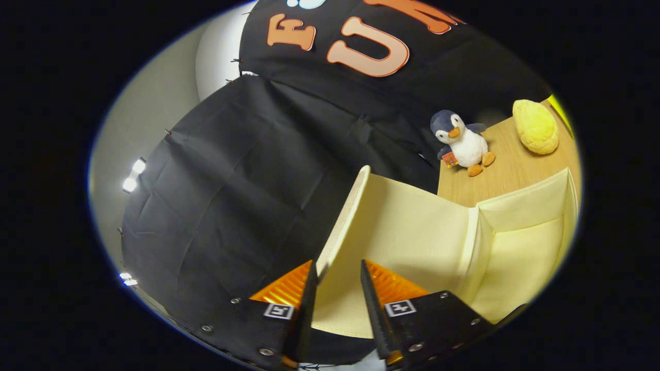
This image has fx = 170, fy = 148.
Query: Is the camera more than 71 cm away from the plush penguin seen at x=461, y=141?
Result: Nope
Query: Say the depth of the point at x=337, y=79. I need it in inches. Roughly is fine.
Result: 25 in
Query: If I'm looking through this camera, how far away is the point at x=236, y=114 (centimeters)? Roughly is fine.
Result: 71 cm
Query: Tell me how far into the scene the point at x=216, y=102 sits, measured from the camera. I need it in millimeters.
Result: 675 mm
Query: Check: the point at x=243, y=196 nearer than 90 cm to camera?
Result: Yep
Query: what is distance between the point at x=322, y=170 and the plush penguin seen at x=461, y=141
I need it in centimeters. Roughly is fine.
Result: 59 cm
